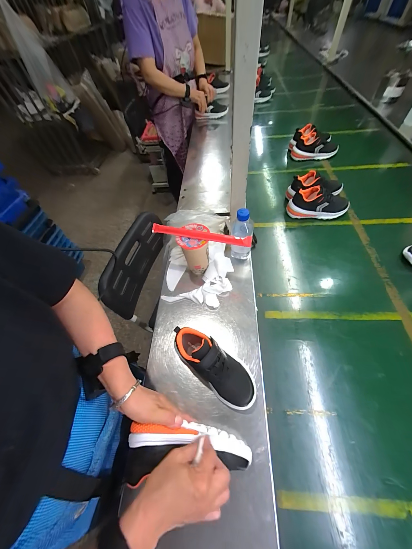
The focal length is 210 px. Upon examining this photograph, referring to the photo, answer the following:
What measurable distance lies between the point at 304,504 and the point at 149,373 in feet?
1.201

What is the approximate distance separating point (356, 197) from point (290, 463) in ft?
3.388

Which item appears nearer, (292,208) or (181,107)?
(292,208)

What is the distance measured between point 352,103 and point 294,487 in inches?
66.89

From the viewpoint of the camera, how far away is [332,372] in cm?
46.8

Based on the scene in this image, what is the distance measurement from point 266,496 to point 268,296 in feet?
1.317

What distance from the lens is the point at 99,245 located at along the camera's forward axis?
172.8 cm

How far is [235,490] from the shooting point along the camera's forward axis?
0.357m

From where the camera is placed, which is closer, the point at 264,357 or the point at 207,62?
the point at 264,357

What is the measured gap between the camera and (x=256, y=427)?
40.3cm

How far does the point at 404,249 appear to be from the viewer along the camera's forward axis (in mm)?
611

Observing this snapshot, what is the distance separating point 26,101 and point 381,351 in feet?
9.237

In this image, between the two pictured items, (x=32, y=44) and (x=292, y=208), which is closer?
(x=292, y=208)

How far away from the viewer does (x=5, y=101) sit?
1.789 m

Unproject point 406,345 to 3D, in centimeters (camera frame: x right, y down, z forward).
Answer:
(47.3, 16.8, 48.5)

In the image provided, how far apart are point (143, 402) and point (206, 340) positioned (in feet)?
0.507

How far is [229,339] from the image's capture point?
503 mm

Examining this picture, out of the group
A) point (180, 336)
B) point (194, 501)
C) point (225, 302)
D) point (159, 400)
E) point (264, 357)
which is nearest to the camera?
point (194, 501)

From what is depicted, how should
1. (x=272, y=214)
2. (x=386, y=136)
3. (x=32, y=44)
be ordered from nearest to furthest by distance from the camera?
(x=272, y=214), (x=386, y=136), (x=32, y=44)

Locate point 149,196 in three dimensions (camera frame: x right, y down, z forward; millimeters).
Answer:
(-524, -720, 1907)

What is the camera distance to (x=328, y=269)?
0.625 metres

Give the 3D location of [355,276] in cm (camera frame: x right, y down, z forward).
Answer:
(43.0, 0.7, 59.0)

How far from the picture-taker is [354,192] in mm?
919
